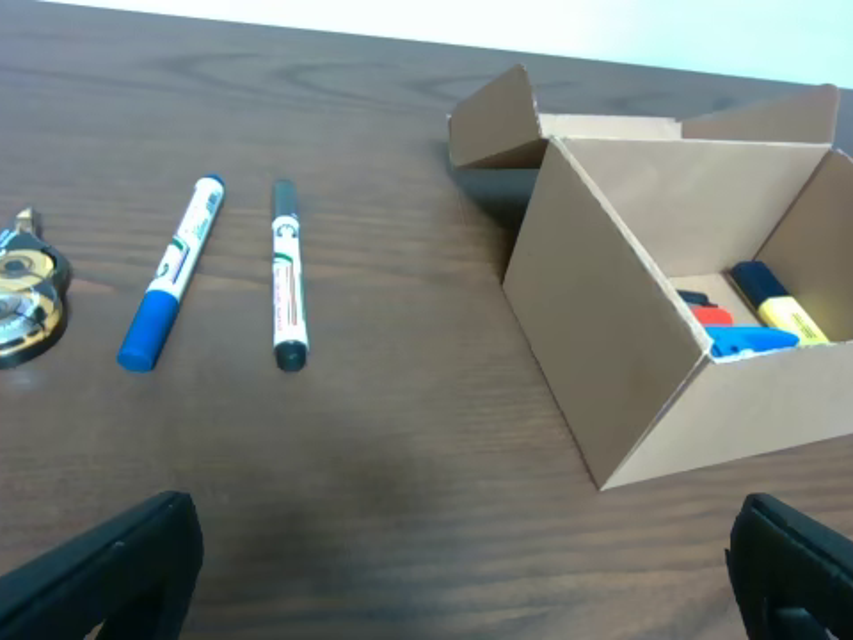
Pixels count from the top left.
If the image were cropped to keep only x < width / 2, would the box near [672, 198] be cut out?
Yes
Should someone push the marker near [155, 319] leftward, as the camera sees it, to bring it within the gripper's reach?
No
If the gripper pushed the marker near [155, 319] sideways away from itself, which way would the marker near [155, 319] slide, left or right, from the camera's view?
Left
